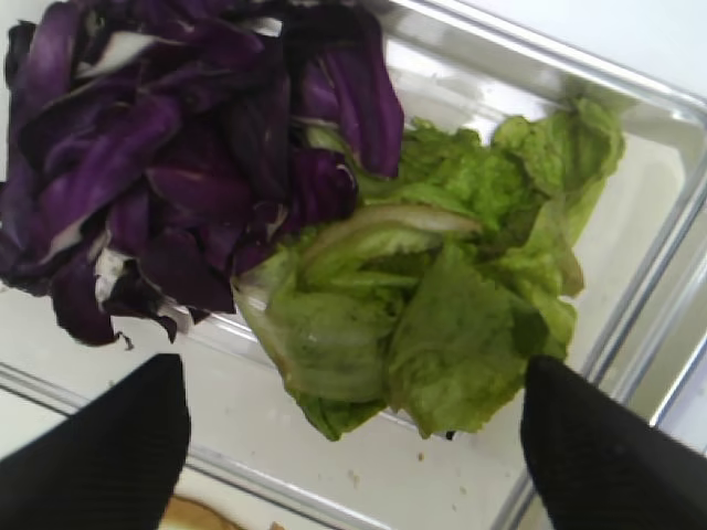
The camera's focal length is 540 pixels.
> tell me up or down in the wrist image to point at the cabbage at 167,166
Up.
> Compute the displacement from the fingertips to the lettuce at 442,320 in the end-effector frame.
2.3 centimeters to the right, 0.4 centimeters up and 2.7 centimeters forward.
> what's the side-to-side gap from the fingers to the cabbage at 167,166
5.0 centimeters to the left.
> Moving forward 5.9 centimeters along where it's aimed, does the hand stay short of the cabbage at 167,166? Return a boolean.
False
